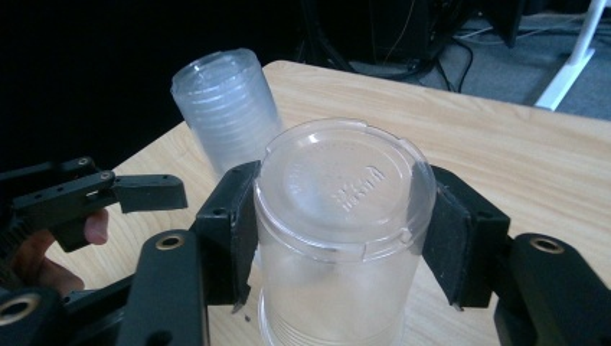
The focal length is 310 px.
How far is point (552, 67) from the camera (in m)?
1.385
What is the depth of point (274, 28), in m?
1.586
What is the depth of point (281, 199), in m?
0.083
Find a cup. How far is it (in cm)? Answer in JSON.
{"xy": [345, 183], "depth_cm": 8.7}
